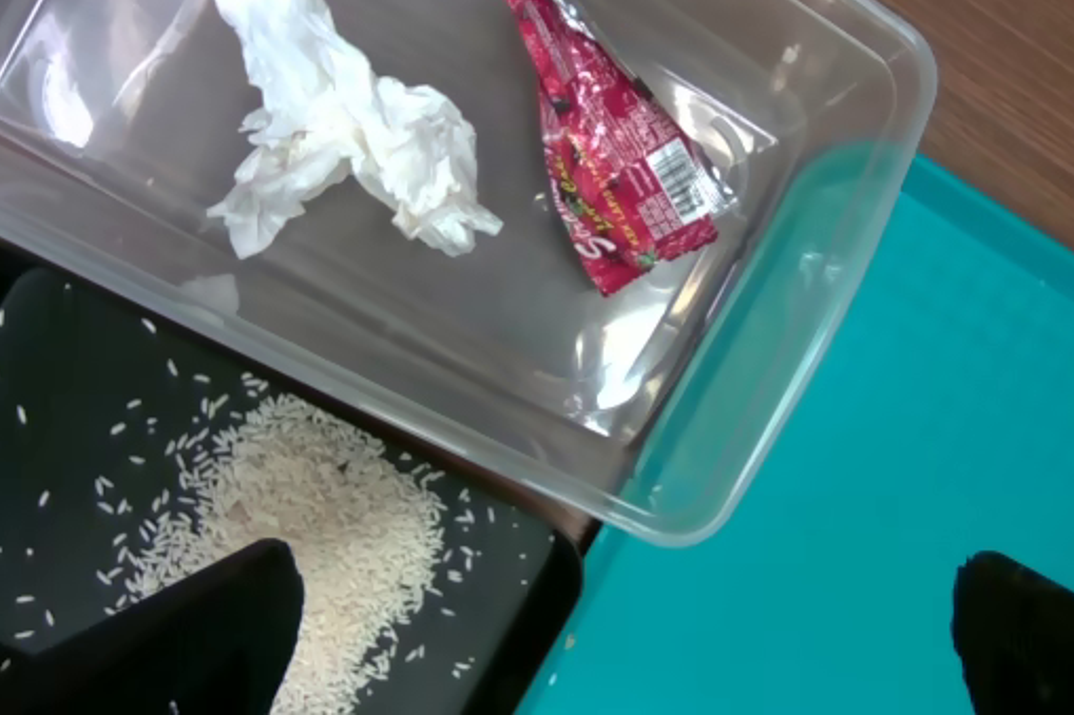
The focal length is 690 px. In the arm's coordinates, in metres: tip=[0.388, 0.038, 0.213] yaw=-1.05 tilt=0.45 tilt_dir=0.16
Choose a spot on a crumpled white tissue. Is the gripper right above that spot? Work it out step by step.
Crumpled white tissue: at (357, 133)
Going straight down, the gripper lands at: (545, 393)
Error right in the picture ≈ -0.070 m
Error up in the picture ≈ 0.100 m
Picture right, in the arm's axes = (cos(yaw), sin(yaw)) = (cos(-1.05), sin(-1.05)) = (0.498, -0.867)
Picture up, in the arm's axes = (-sin(yaw), cos(yaw)) = (0.867, 0.498)
Move = error right × picture right + error up × picture up = -0.070 × (0.498, -0.867) + 0.100 × (0.867, 0.498) = (0.052, 0.110) m
Goal = tip + move = (0.388, 0.038) + (0.052, 0.110) = (0.440, 0.148) m
Length of the move = √(0.052² + 0.110²) = 0.122 m
Lined up (within 0.02 m)? 0.122 ≥ 0.02, so no
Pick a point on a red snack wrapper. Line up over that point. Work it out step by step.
Red snack wrapper: at (610, 157)
Going straight down, the gripper lands at: (545, 393)
Error right in the picture ≈ 0.024 m
Error up in the picture ≈ 0.100 m
Picture right, in the arm's axes = (cos(yaw), sin(yaw)) = (cos(-1.05), sin(-1.05)) = (0.498, -0.867)
Picture up, in the arm's axes = (-sin(yaw), cos(yaw)) = (0.867, 0.498)
Move = error right × picture right + error up × picture up = 0.024 × (0.498, -0.867) + 0.100 × (0.867, 0.498) = (0.099, 0.029) m
Goal = tip + move = (0.388, 0.038) + (0.099, 0.029) = (0.487, 0.067) m
Length of the move = √(0.099² + 0.029²) = 0.103 m
Lined up to begin with (within 0.02 m)? 0.103 ≥ 0.02, so no
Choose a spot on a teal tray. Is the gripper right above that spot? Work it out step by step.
Teal tray: at (967, 441)
Going straight down, the gripper lands at: (545, 393)
Error right in the picture ≈ 0.213 m
Error up in the picture ≈ -0.027 m
Picture right, in the arm's axes = (cos(yaw), sin(yaw)) = (cos(-1.05), sin(-1.05)) = (0.498, -0.867)
Picture up, in the arm's axes = (-sin(yaw), cos(yaw)) = (0.867, 0.498)
Move = error right × picture right + error up × picture up = 0.213 × (0.498, -0.867) + (-0.027) × (0.867, 0.498) = (0.083, -0.198) m
Goal = tip + move = (0.388, 0.038) + (0.083, -0.198) = (0.471, -0.160) m
Length of the move = √(0.083² + (-0.198)²) = 0.215 m
Lined up (within 0.02 m)? 0.215 ≥ 0.02, so no
